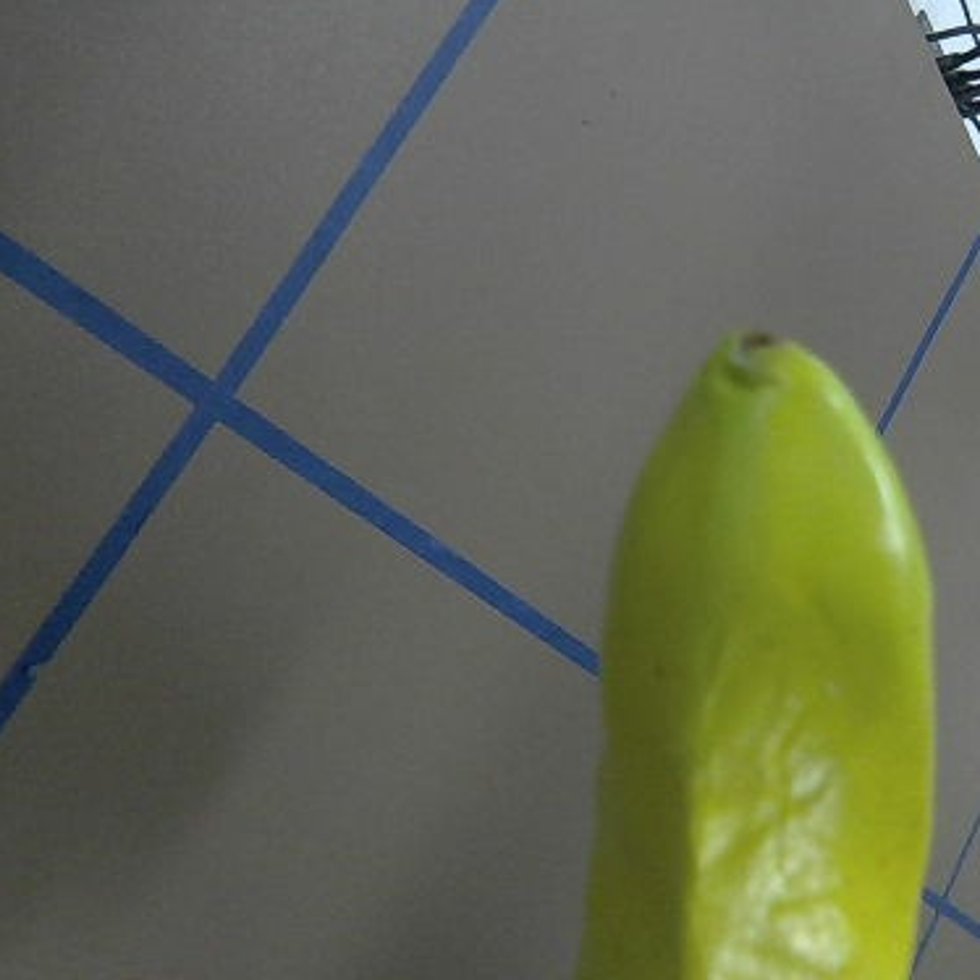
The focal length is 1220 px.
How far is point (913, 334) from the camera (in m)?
0.757
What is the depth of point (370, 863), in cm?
51.7
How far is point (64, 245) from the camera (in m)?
0.375
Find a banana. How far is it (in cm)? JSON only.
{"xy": [766, 651], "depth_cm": 12.7}
